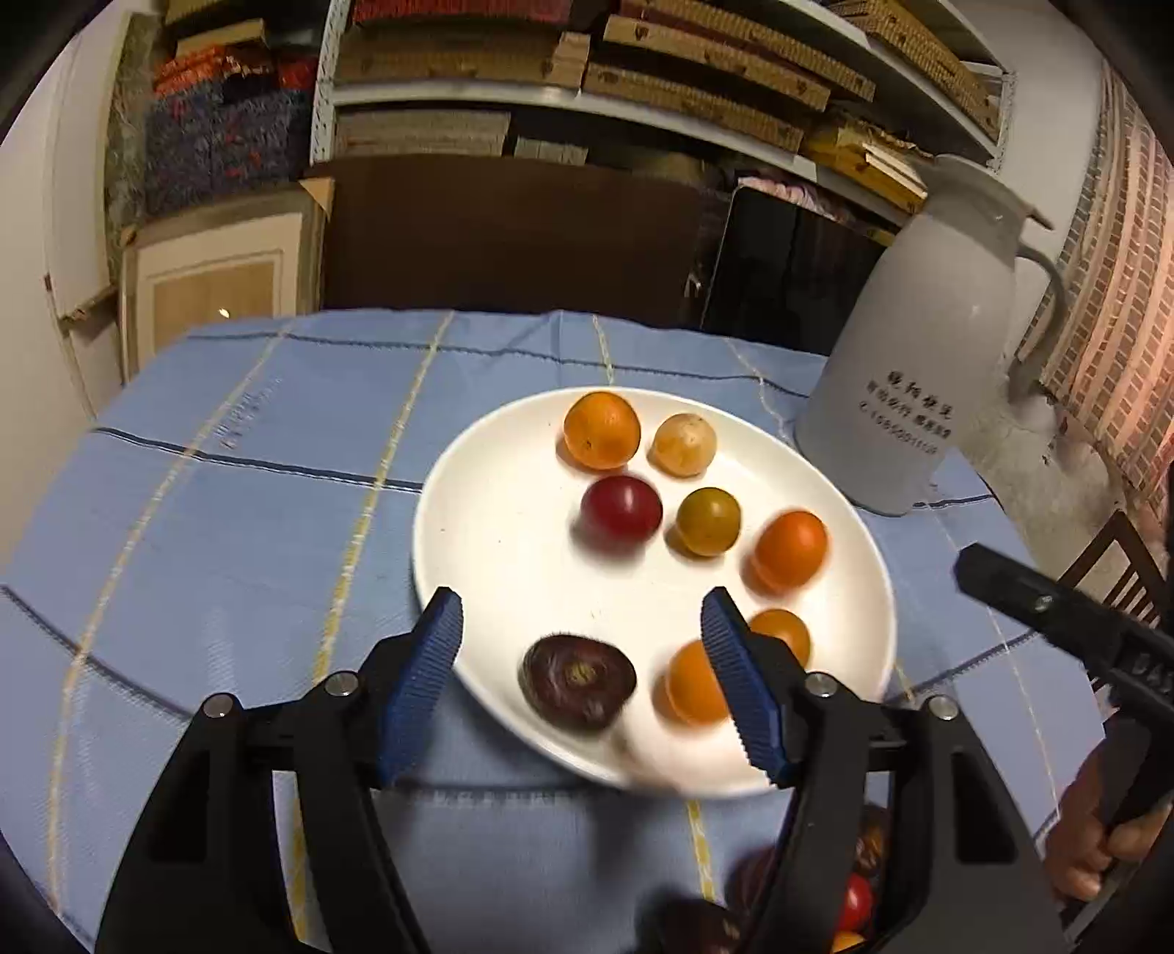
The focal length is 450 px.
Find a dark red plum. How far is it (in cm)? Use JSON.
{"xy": [622, 508], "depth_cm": 21.3}
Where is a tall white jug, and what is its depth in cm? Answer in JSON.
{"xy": [910, 368], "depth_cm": 25.4}
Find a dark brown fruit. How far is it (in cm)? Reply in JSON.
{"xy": [578, 681], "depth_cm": 15.3}
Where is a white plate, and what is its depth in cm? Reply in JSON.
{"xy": [441, 514], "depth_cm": 20.5}
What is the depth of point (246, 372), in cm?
30.5
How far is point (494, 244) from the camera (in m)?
0.859
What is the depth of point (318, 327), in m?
0.370
